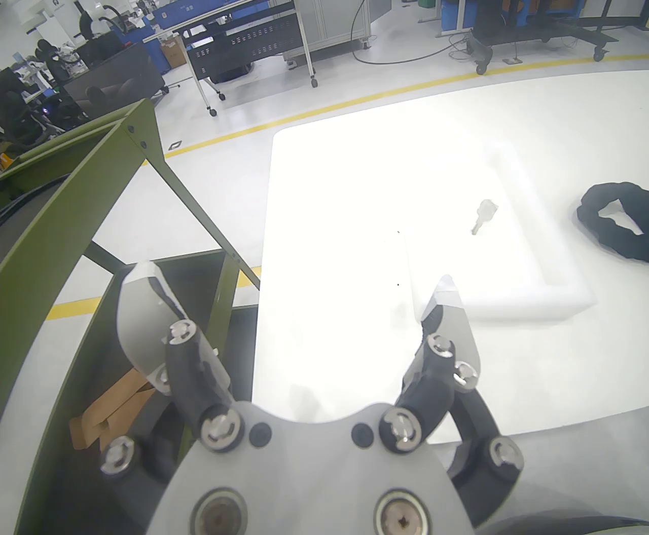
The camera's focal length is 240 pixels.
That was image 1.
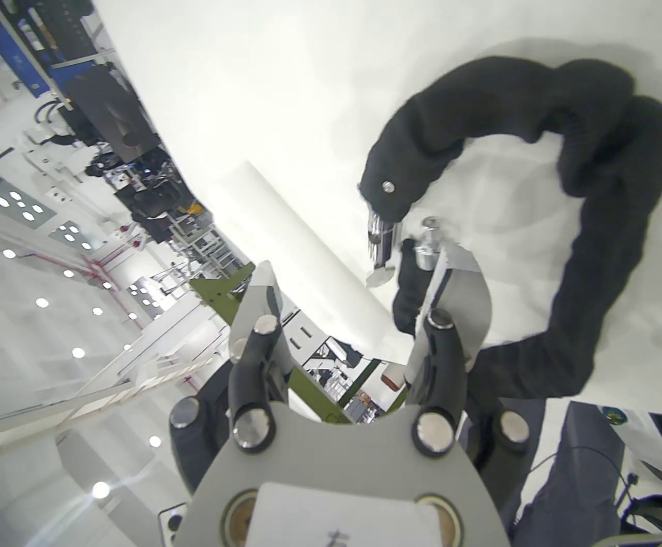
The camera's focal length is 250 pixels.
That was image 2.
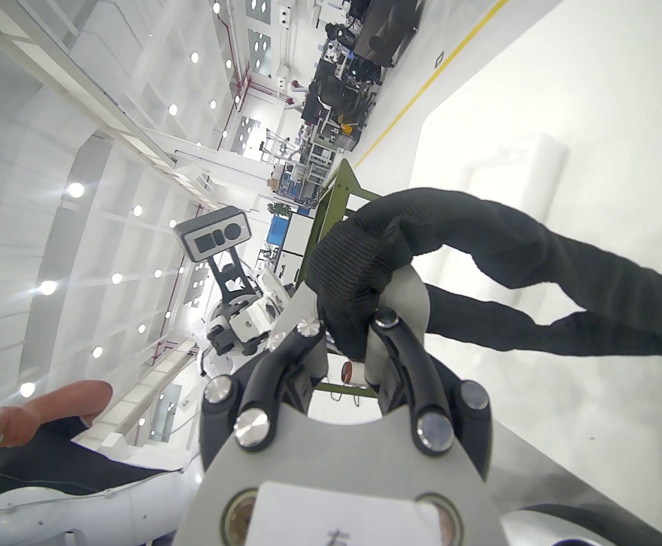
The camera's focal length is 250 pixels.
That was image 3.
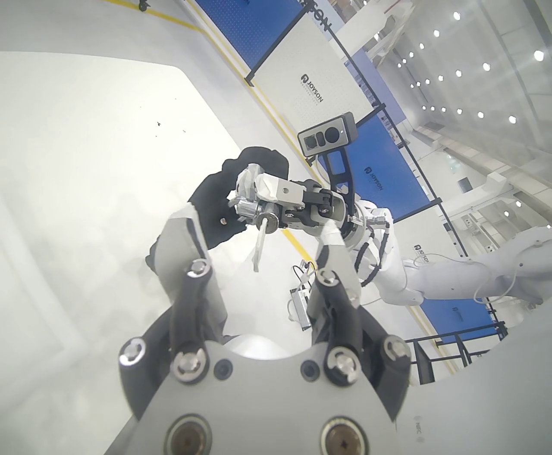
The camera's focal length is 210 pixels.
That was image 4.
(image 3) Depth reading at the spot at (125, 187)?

4.010 meters

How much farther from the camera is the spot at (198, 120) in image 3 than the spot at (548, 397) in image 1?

5.222 meters

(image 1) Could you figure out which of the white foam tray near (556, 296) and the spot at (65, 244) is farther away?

the spot at (65, 244)

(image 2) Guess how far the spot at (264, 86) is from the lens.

0.153 meters

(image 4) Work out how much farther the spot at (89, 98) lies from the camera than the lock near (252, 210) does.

0.207 meters

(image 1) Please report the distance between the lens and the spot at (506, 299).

0.248 meters

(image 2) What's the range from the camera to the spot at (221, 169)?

0.327 meters

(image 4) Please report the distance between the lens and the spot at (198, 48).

2.255 meters

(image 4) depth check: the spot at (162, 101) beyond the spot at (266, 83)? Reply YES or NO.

NO

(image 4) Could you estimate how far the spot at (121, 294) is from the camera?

0.306 meters

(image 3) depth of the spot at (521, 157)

0.299 meters

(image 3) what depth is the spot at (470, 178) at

0.411 meters

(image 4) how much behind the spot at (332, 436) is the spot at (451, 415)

0.224 meters

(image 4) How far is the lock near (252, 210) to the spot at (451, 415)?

0.422 meters

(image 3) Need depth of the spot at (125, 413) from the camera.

4.544 meters

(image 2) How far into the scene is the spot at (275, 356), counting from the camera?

0.083 meters

